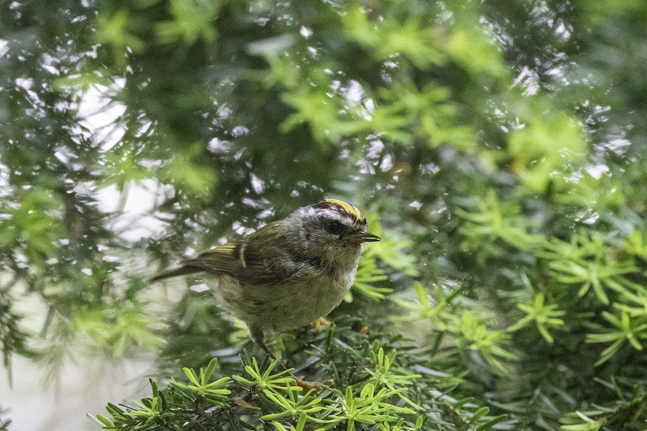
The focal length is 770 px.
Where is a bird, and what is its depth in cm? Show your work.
Pixel: (287, 266)
Edges: (151, 280), (372, 234)
Span in pixels = √((372 − 151)² + (280 − 234)²) = 226 px
True span ≈ 9.0 cm
Depth = focal length × true span ÷ span in pixels = 770 × 9.0 ÷ 226 = 30.7 cm
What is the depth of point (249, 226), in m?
0.322
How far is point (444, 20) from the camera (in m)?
0.336
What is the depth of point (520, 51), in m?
0.345
